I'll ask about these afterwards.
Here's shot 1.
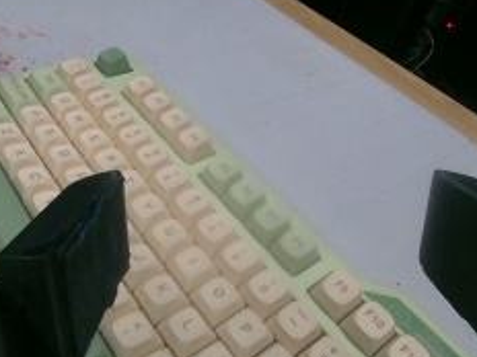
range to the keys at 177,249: 7.9 inches
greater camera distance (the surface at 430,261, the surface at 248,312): the surface at 248,312
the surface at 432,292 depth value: 10.0 inches
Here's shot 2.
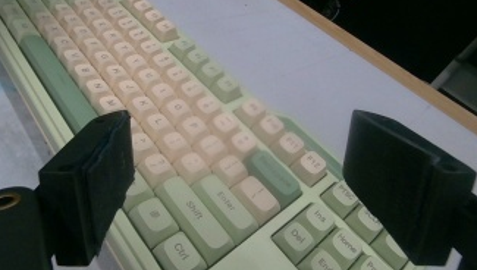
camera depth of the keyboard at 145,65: 9.4 inches
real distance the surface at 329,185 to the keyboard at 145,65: 6.2 inches
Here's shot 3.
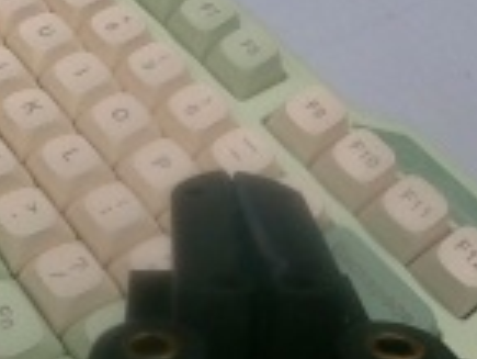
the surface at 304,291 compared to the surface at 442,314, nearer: the surface at 304,291
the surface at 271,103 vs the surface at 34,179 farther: the surface at 271,103
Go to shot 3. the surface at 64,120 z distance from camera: 7.4 inches
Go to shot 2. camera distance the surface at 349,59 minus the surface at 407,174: 13.3 inches
